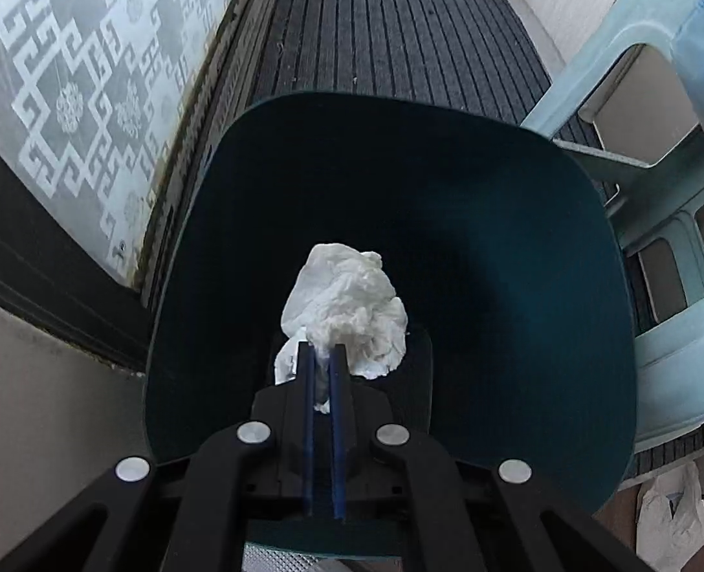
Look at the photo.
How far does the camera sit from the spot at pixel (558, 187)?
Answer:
22.1cm.
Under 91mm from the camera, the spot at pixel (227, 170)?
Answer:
No.
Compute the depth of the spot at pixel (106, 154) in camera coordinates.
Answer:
21.9cm.
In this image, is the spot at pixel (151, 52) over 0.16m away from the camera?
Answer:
Yes.
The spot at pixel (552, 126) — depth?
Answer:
27.6cm.
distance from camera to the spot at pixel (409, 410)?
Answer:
40.2cm.
